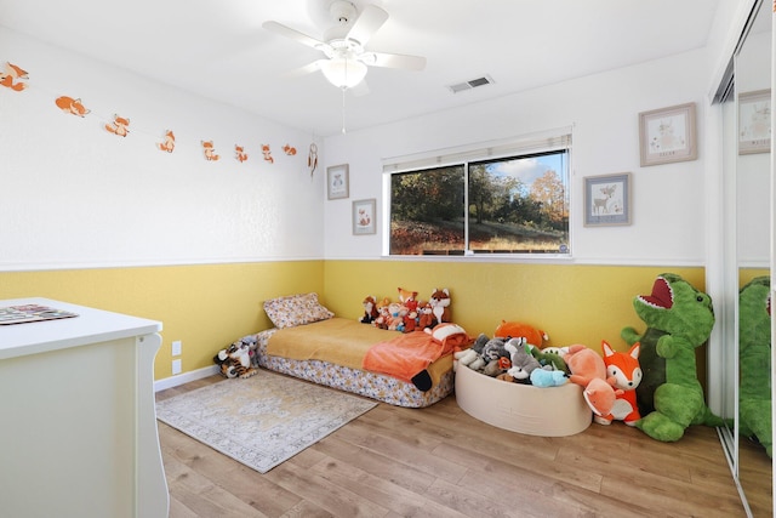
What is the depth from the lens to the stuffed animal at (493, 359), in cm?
262.9
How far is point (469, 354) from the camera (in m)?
2.814
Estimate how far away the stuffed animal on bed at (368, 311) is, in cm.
380.3
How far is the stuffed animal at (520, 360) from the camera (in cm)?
243.9
